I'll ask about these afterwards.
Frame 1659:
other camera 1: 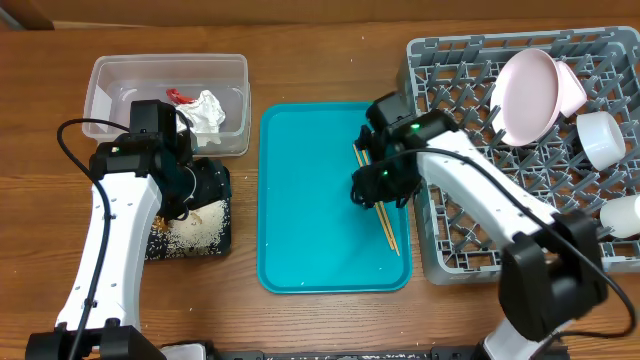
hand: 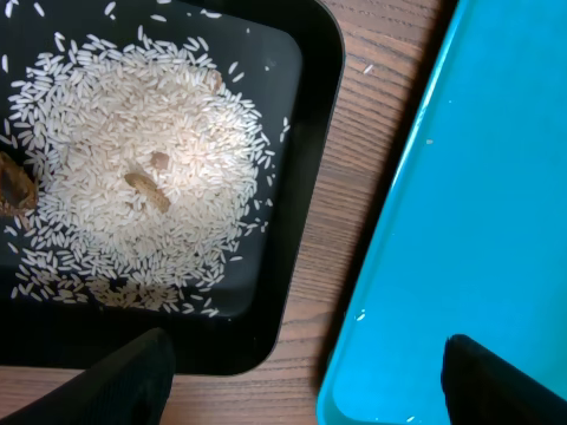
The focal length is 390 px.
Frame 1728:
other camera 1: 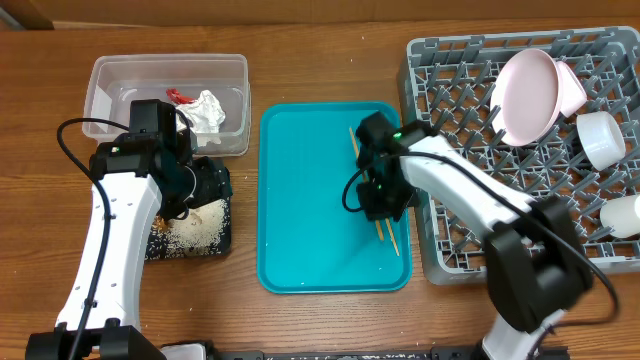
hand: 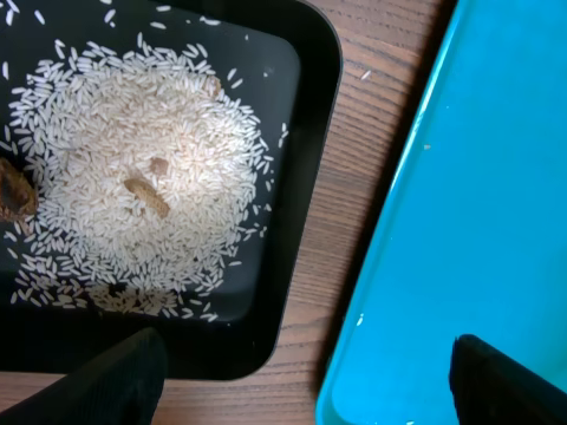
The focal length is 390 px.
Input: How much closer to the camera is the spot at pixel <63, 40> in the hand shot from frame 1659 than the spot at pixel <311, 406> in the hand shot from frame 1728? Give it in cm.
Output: 9.6
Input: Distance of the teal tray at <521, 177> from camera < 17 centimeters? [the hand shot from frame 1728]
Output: No.
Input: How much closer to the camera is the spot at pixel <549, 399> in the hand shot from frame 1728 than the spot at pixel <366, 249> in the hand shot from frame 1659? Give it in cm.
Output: 18.3
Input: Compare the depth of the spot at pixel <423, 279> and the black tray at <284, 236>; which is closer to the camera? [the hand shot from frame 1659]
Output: black tray at <284, 236>
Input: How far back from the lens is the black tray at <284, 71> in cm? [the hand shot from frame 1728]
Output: 19.9
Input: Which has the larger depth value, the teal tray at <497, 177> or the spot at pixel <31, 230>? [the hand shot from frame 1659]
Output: teal tray at <497, 177>
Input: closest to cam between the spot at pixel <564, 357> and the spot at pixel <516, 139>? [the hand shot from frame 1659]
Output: spot at pixel <516, 139>
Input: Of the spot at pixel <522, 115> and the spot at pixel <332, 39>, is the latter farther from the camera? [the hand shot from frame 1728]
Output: No.
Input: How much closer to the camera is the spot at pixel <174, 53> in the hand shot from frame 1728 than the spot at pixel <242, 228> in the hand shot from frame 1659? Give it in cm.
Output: 3.1
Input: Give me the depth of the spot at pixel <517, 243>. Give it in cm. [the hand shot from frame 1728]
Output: 25.5
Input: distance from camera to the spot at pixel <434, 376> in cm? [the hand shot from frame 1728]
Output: 27.8
